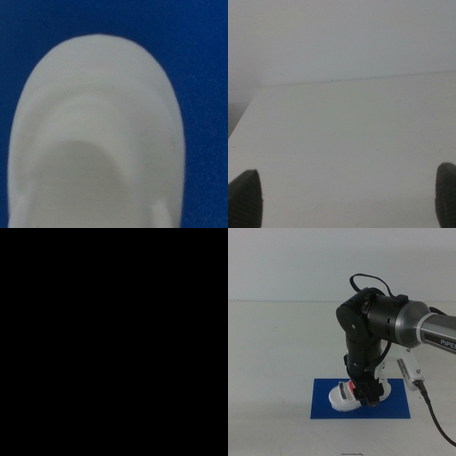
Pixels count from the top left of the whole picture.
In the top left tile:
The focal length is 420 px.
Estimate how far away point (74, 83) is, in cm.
14.5
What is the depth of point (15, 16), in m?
0.143
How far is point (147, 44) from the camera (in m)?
0.144
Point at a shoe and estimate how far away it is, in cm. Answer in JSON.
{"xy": [94, 177], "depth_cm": 13.8}
